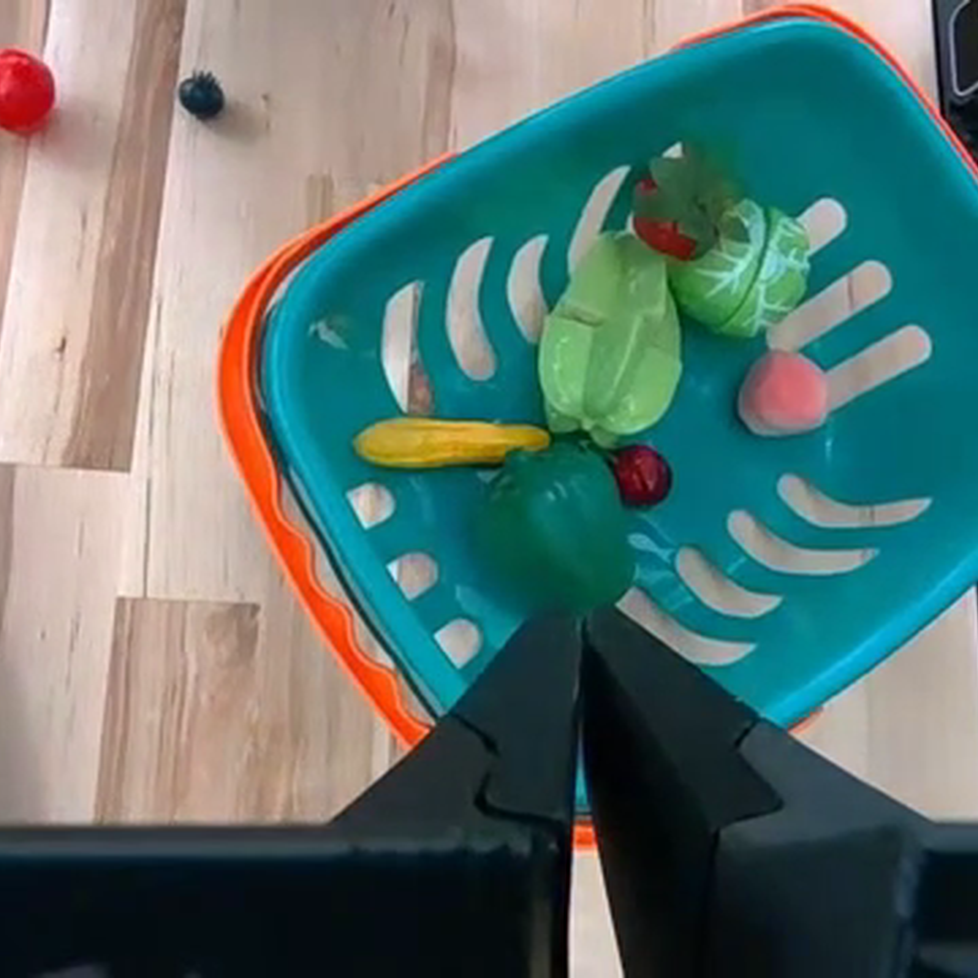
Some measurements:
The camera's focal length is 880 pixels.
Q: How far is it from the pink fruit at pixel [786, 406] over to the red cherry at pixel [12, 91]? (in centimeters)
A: My estimate is 27.8 cm.
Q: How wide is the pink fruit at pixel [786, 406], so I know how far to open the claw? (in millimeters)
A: Approximately 30 mm.
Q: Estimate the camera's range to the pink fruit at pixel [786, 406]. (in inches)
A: The depth is 12.3 in.
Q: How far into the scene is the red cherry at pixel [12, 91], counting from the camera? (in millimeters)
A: The depth is 280 mm.
